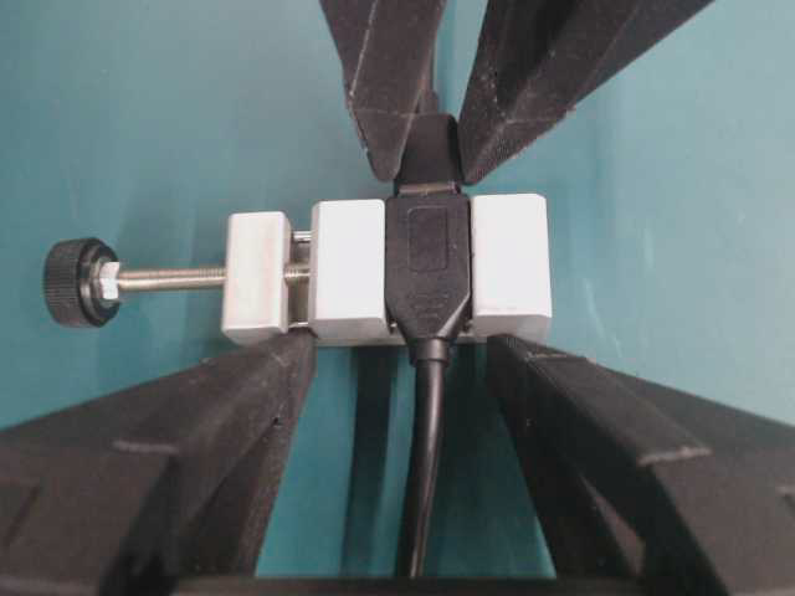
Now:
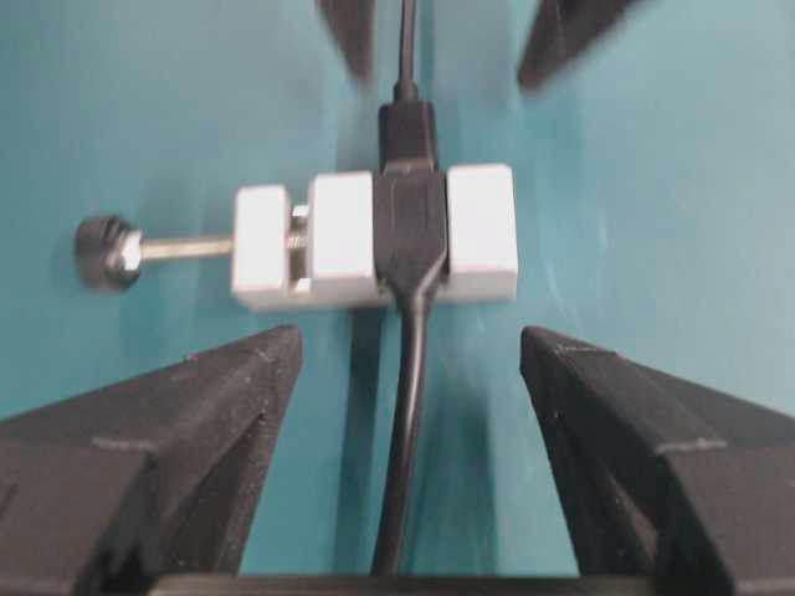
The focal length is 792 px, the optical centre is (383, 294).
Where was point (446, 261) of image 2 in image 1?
[469, 303]
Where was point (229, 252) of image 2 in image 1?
[220, 285]
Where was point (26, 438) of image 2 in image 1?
on the gripper
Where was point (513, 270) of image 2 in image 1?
[546, 313]
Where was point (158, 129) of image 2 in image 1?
[143, 141]
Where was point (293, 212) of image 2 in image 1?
[294, 242]
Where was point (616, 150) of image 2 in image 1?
[658, 172]
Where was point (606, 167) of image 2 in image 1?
[647, 190]
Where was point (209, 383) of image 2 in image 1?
on the gripper
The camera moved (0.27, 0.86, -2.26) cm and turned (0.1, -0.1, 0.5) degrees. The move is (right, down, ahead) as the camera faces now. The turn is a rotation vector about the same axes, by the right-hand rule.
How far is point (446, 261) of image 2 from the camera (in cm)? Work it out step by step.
Same point in image 1: (469, 303)
Lens distortion: small
Without the rotation = (469, 303) rotated by (-0.1, 0.1, -0.5) degrees = (470, 304)
Shift in y = 304 − 261 = 43 px
Pixels from centre = 304 − 294 = 10 px
Depth = (focal length × move down − pixels from centre × move ahead) / shift = (792 × 0.86 − 10 × (-2.26)) / 43 = (681.12 − (-22.6)) / 43 = 703.72 / 43 = 16.4 cm
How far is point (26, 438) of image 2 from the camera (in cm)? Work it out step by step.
Same point in image 1: it moves with the camera, so can't triangulate
Estimated depth ≈ 9.6 cm
